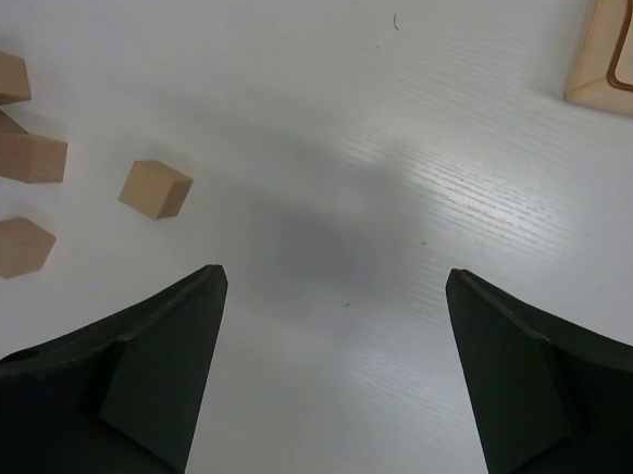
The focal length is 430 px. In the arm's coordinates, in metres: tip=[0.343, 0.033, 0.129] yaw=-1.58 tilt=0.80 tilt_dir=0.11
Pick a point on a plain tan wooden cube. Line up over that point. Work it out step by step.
Plain tan wooden cube: at (17, 245)
Where the gripper would land: (359, 235)
Offset right in the picture ≈ -0.230 m
Offset up in the picture ≈ -0.006 m
Picture right, in the arm's axes = (cos(yaw), sin(yaw)) = (cos(-1.58), sin(-1.58)) = (-0.009, -1.000)
Picture up, in the arm's axes = (-sin(yaw), cos(yaw)) = (1.000, -0.009)
Move = offset right × picture right + offset up × picture up = -0.230 × (-0.009, -1.000) + (-0.006) × (1.000, -0.009) = (-0.004, 0.230) m
Goal = tip + move = (0.343, 0.033) + (-0.004, 0.230) = (0.339, 0.263) m
Length of the move = √((-0.004)² + 0.230²) = 0.230 m
Lined up before the move (within 0.02 m)? 0.230 ≥ 0.02, so no
